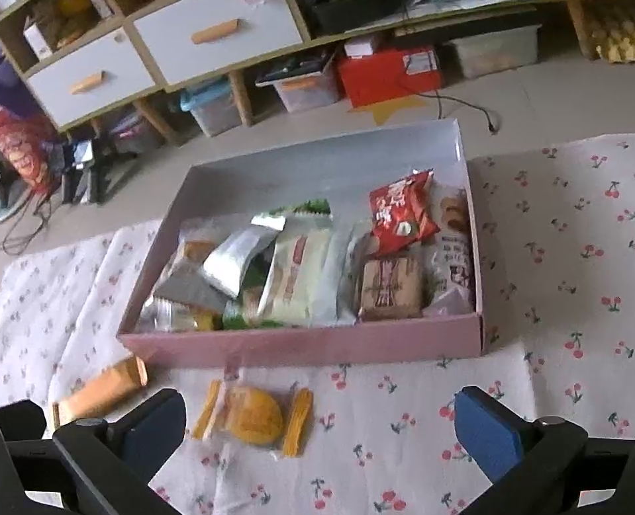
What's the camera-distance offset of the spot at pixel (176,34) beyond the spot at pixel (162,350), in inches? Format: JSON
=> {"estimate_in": 27}
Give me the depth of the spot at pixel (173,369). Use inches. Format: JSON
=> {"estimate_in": 14}
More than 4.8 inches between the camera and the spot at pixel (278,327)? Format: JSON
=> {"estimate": true}
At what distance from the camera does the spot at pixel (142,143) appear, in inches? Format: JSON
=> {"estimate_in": 52}
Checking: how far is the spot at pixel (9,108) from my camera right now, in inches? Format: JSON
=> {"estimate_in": 48}
